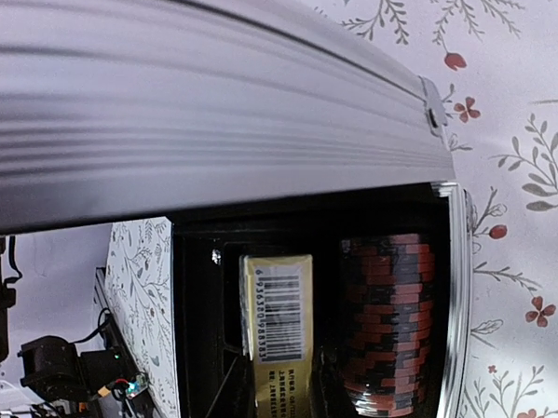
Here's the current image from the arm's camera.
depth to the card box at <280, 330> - 7.5 cm
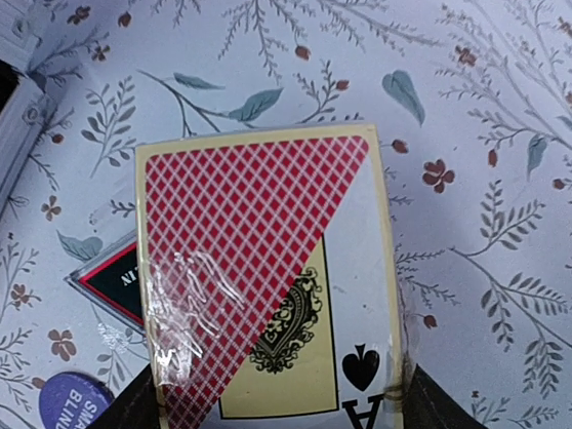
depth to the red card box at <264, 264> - 8.1 cm
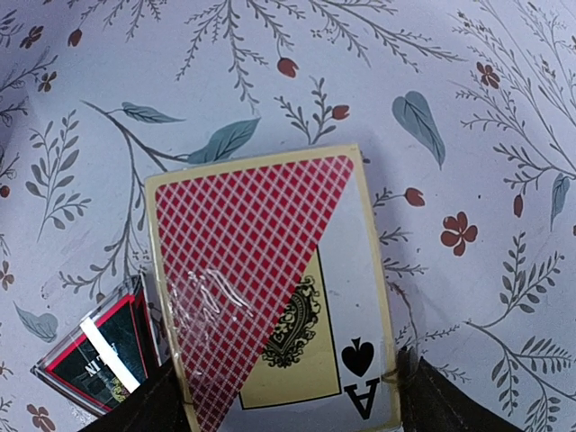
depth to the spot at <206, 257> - 8.9 cm
